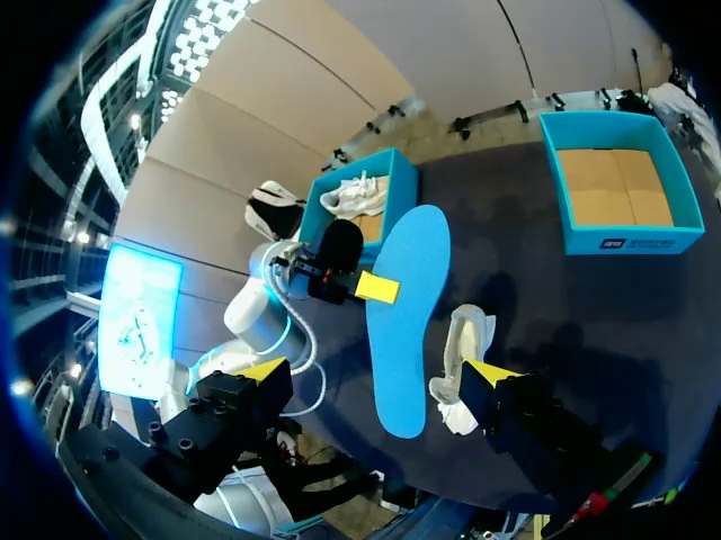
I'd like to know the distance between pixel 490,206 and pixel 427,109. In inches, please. 75.1 inches
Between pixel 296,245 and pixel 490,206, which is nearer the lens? pixel 296,245
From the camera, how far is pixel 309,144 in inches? 88.0 inches
